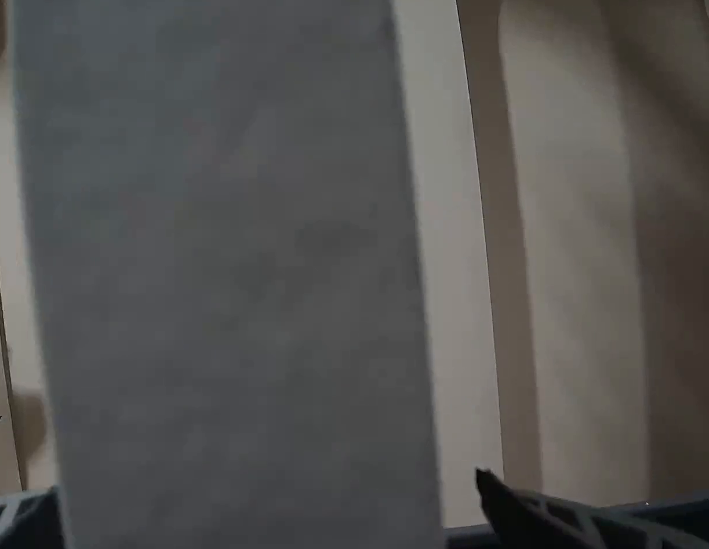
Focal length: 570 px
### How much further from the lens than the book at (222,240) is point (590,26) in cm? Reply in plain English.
I'd say 151 centimetres.

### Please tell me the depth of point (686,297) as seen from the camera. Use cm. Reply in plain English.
About 154 centimetres.

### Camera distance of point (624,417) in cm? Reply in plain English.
The camera is 151 centimetres from point (624,417).

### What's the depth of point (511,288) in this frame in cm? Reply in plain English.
It's roughly 152 centimetres from the lens.

